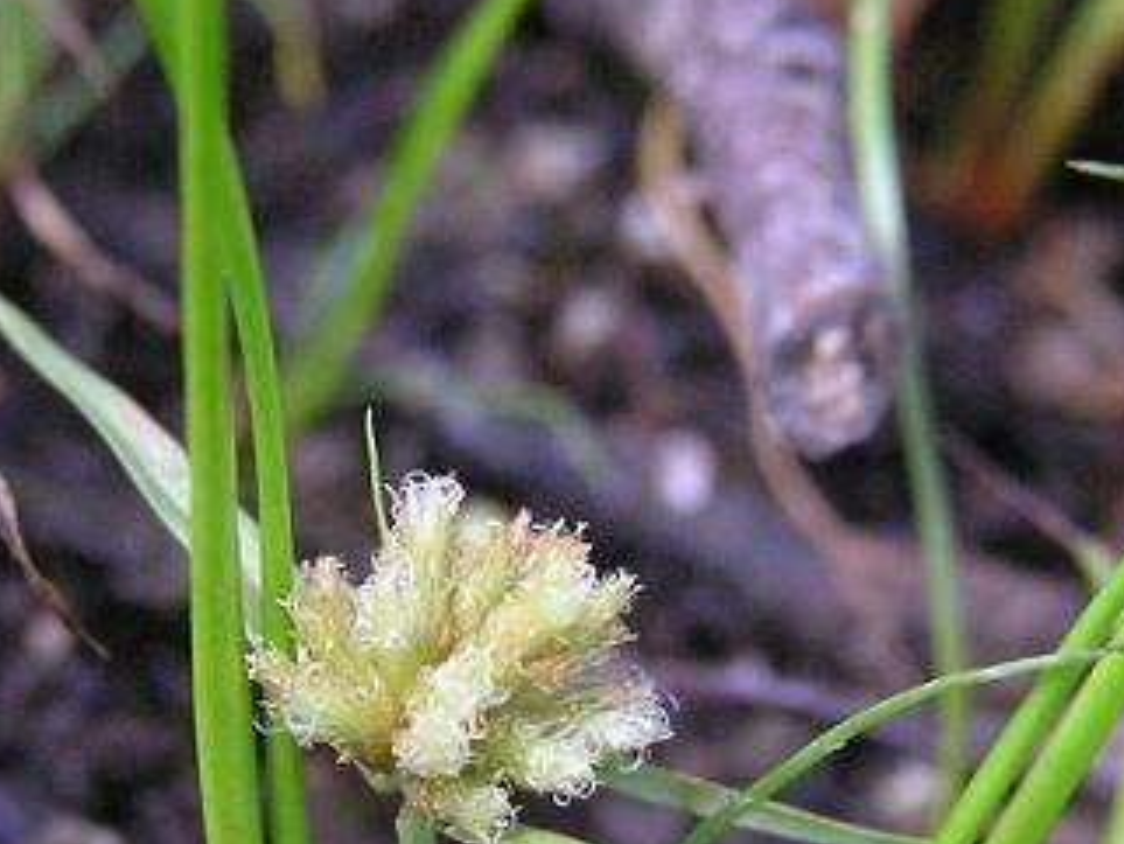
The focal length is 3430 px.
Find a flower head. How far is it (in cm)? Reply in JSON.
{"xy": [463, 663], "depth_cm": 8.4}
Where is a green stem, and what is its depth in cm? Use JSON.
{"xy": [898, 271], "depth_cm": 11.4}
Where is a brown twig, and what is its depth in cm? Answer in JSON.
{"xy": [733, 127], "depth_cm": 12.1}
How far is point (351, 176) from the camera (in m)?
0.14
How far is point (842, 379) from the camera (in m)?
0.11
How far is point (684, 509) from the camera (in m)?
0.13
